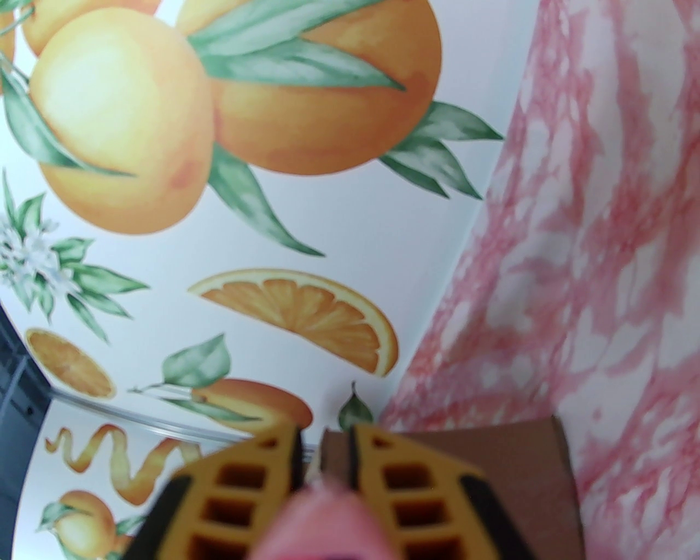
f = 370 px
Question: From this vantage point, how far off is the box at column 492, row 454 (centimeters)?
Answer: 17.2cm

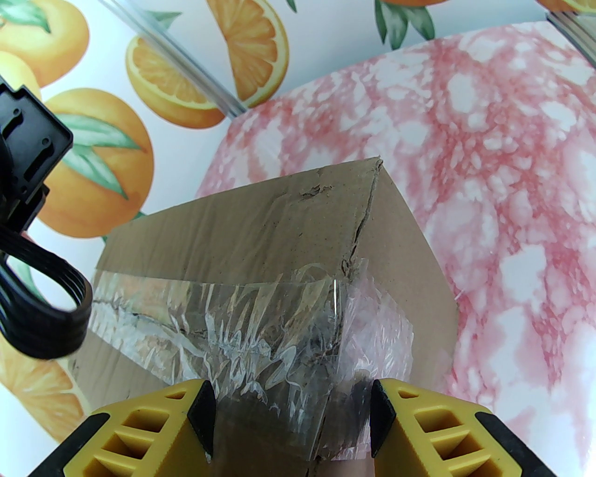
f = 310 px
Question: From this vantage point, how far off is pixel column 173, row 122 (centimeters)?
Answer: 57.1cm

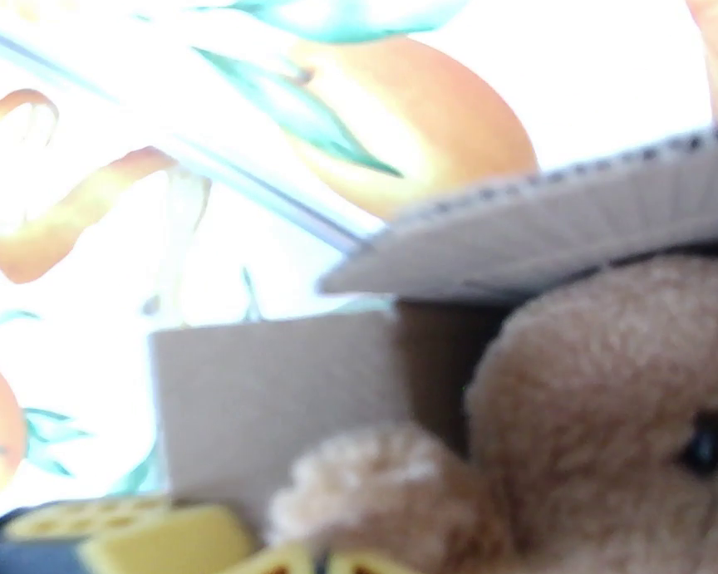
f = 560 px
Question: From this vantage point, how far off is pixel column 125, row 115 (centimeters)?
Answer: 61.8cm

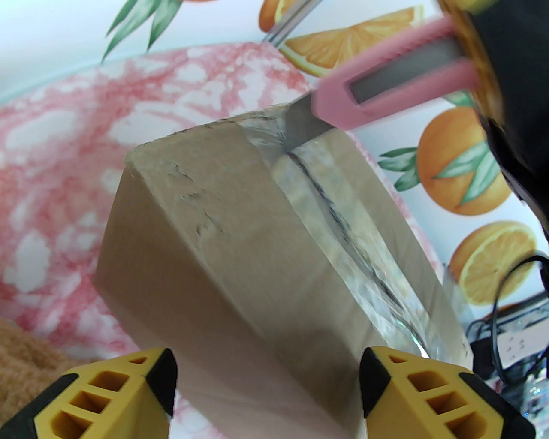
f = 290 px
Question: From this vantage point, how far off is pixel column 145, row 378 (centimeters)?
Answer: 6.7cm

